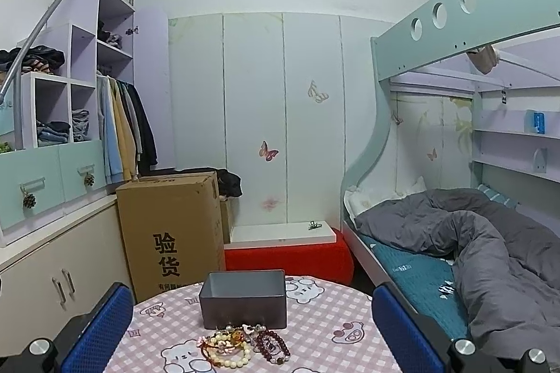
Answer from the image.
- A hand reaching in from which edge of the photo is more likely to knock the tall cardboard box seen at 169,216, left or right?
= left
- If this photo were printed and then turned round through a full circle, which side would the tall cardboard box seen at 169,216 be on, right or left?
= left
